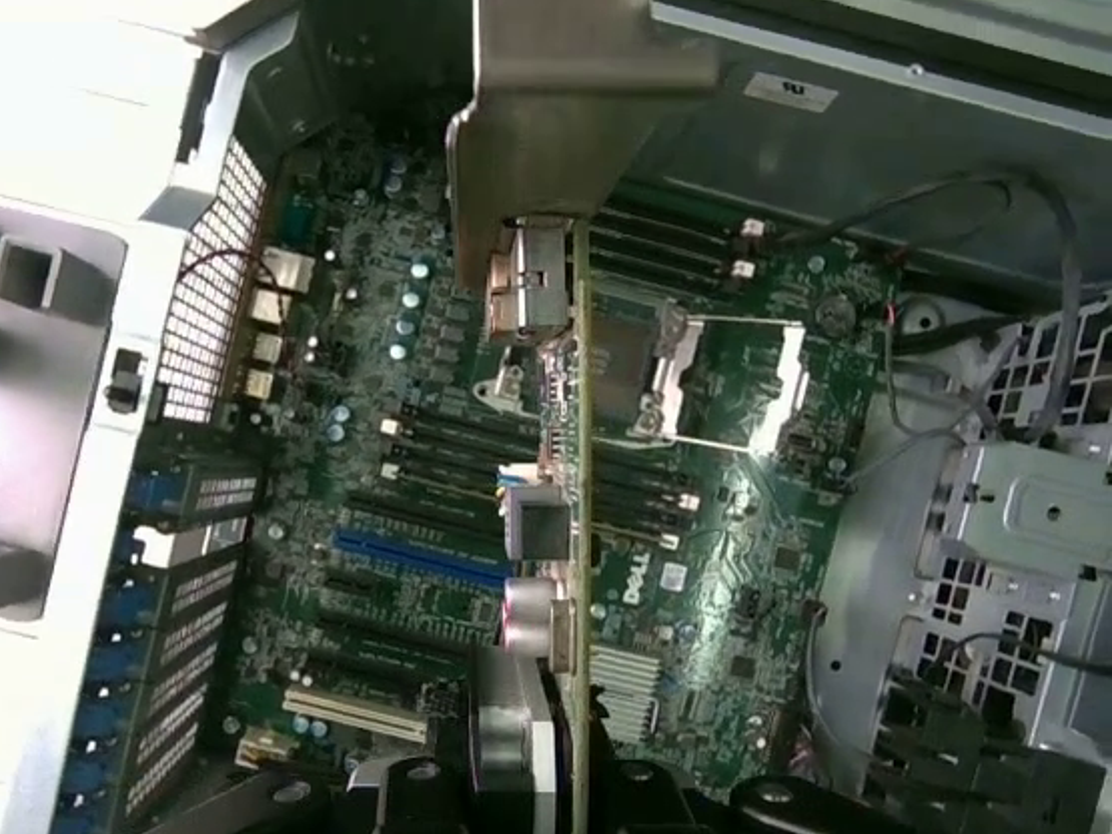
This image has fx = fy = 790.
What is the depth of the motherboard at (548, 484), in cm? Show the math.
Actual size ~ 30.1 cm
Edges: (244, 428), (833, 538)
Size in the image = sqrt((833 - 244)**2 + (538 - 428)**2) = 599 px
Depth = focal length * actual size / size in the image = 790 * 30.1 / 599 = 39.7 cm
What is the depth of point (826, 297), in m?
0.39
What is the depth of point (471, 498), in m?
0.39
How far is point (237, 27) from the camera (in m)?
0.25
